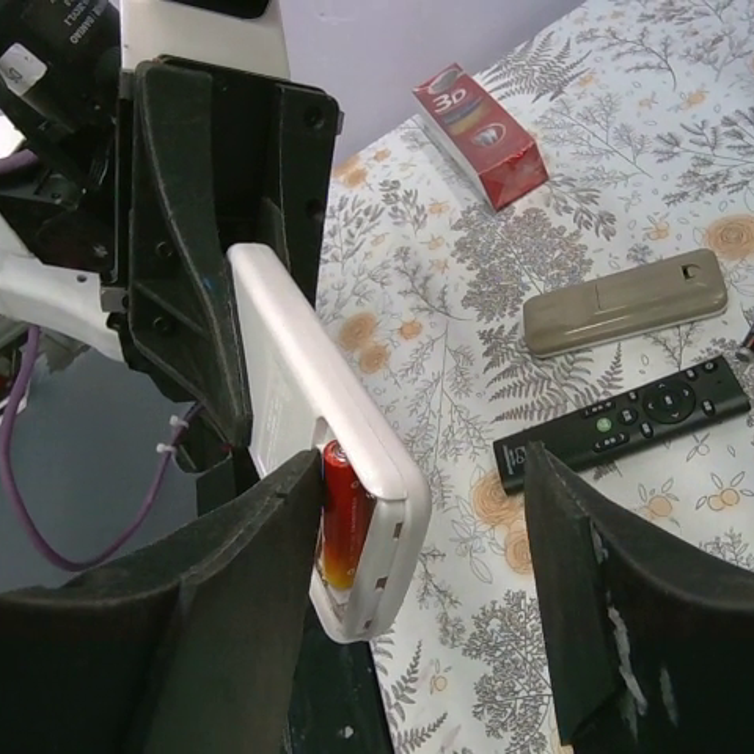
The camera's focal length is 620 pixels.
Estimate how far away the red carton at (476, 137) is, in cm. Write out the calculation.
Real size ≈ 6.2 cm
Edges: (453, 159), (505, 111)
Size in the image = √((505 − 453)² + (159 − 111)²) = 71 px
Distance from the camera = focal length × real size / size in the image = 620 × 6.2 / 71 = 54.1 cm
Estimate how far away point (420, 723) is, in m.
0.347
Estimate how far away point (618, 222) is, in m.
0.470
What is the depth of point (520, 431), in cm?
41.5
